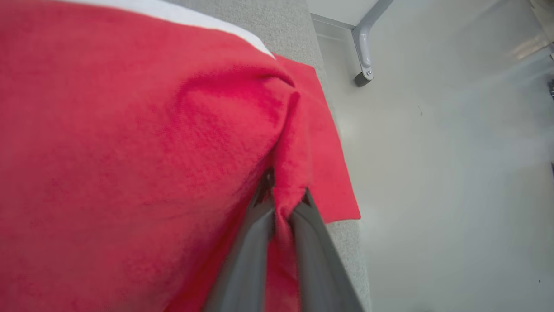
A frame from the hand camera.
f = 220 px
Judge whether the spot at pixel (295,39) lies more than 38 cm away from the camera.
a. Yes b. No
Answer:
b. No
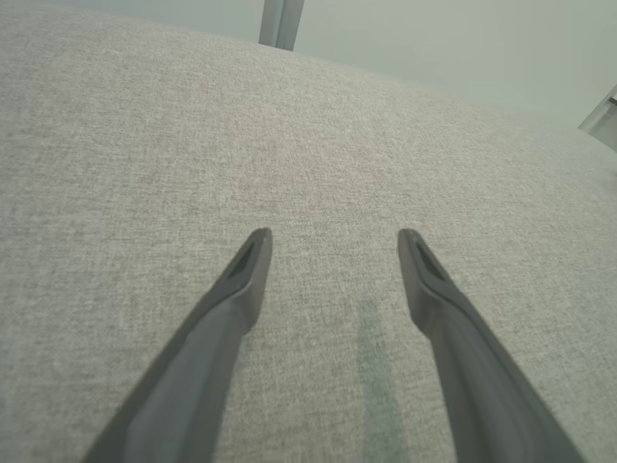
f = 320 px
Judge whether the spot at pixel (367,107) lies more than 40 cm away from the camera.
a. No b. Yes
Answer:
a. No
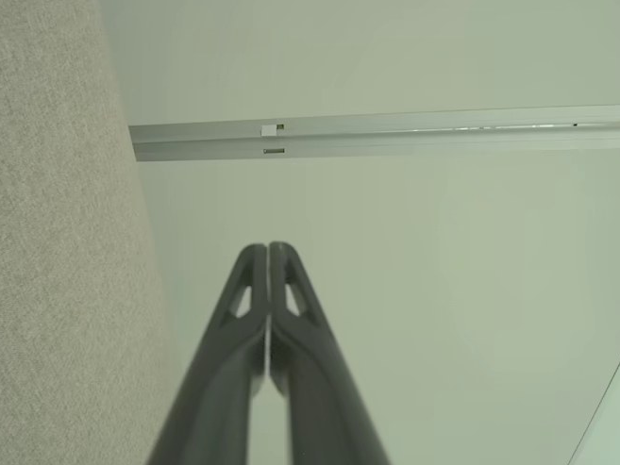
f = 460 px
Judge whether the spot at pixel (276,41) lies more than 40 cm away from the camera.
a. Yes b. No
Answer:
a. Yes
